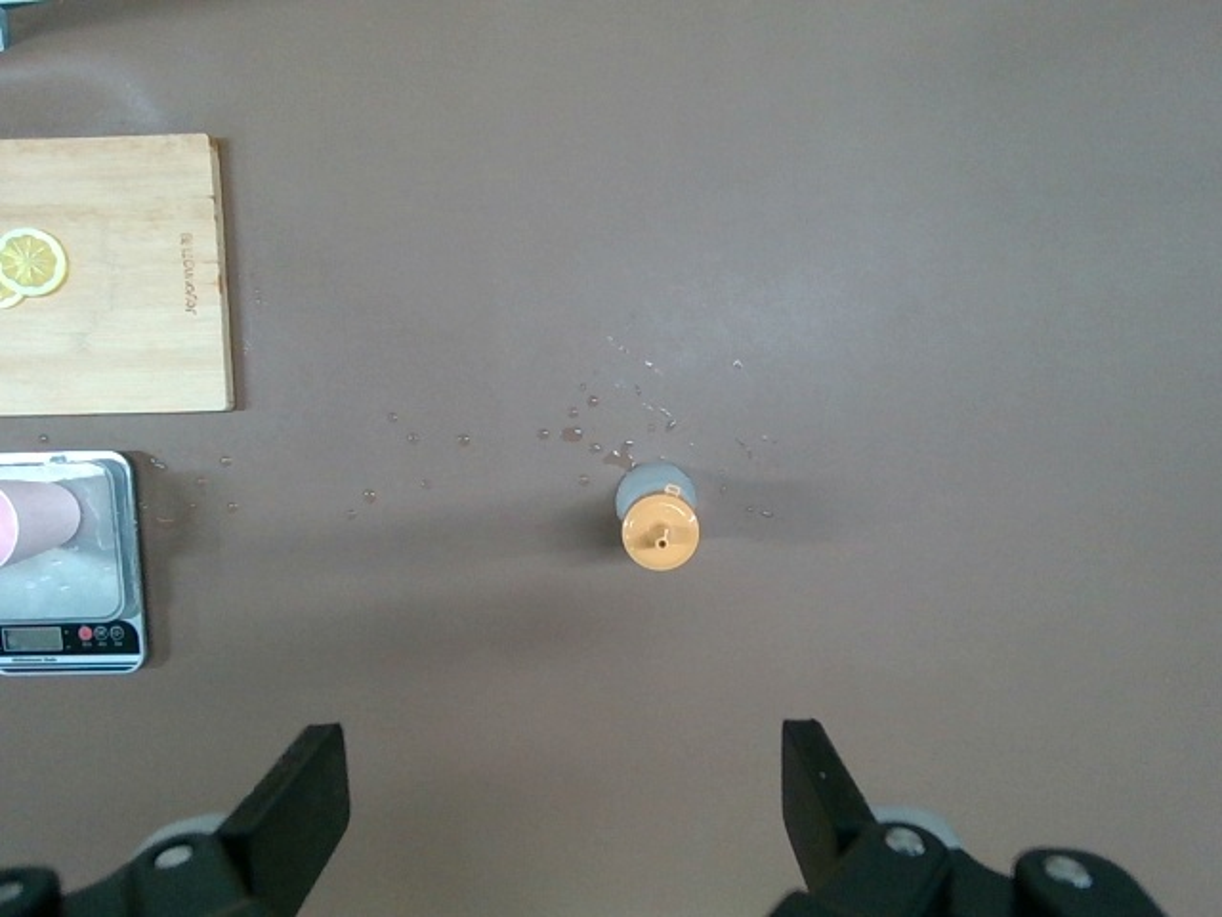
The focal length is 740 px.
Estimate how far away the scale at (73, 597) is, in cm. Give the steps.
Physical size: about 20.4 cm
Edges: (73, 451), (73, 673)
Size in pixels = 673 - 451 = 222 px
Distance from the camera = focal length * physical size / size in pixels = 740 * 20.4 / 222 = 68.0 cm
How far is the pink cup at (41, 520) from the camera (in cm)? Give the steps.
Physical size: about 5.9 cm
Edges: (41, 482), (41, 551)
Size in pixels = 551 - 482 = 69 px
Distance from the camera = focal length * physical size / size in pixels = 740 * 5.9 / 69 = 63.3 cm
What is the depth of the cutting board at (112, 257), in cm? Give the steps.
Physical size: about 23.7 cm
Edges: (110, 139), (116, 412)
Size in pixels = sqrt((116 - 110)^2 + (412 - 139)^2) = 273 px
Distance from the camera = focal length * physical size / size in pixels = 740 * 23.7 / 273 = 64.2 cm
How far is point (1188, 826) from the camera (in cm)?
67.6
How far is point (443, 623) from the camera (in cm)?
68.1
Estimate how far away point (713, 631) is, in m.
0.67
